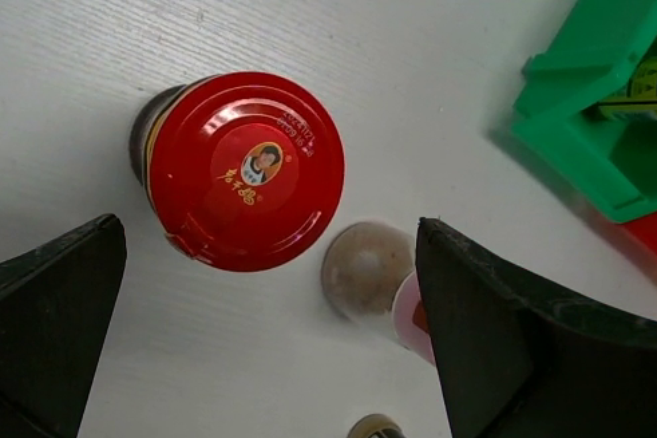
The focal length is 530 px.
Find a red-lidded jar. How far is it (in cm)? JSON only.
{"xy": [238, 156], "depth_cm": 16.6}
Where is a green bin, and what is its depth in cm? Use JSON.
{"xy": [634, 170], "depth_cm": 38.1}
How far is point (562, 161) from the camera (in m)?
0.347
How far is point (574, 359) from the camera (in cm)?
6.5
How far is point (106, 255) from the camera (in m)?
0.135
